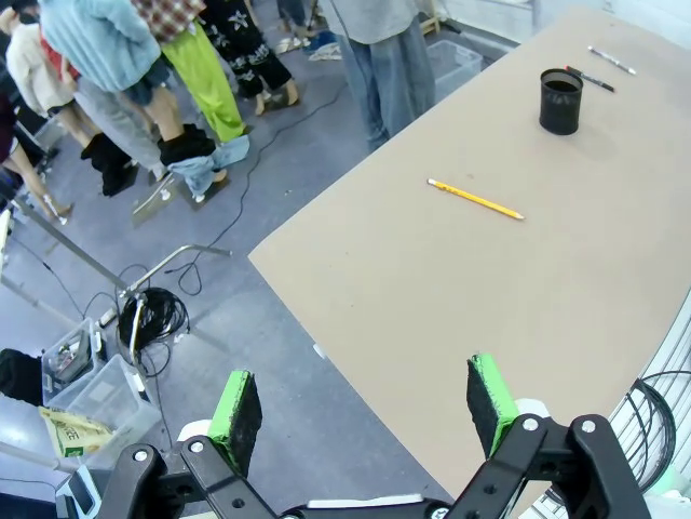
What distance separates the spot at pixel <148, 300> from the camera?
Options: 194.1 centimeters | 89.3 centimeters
194.1 centimeters
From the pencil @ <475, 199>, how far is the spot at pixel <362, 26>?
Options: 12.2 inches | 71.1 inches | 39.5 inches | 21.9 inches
39.5 inches
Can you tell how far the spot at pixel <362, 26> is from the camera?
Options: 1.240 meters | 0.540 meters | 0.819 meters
1.240 meters
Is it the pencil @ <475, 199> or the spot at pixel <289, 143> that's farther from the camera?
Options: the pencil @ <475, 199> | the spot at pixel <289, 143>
the spot at pixel <289, 143>
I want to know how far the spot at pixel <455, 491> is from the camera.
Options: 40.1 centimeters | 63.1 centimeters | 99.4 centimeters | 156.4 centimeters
40.1 centimeters
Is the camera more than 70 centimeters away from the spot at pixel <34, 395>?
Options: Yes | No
Yes
